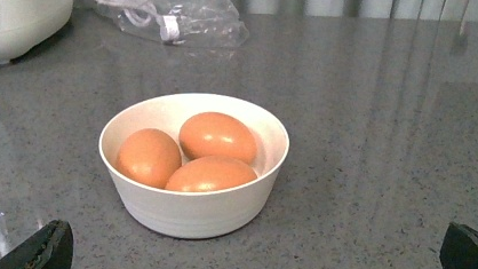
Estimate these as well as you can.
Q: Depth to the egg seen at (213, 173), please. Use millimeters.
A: 259 millimeters
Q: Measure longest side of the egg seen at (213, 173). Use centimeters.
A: 4.8 centimeters
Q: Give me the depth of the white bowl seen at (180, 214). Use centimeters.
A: 25.1 centimeters
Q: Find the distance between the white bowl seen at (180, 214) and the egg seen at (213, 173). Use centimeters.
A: 3.0 centimeters
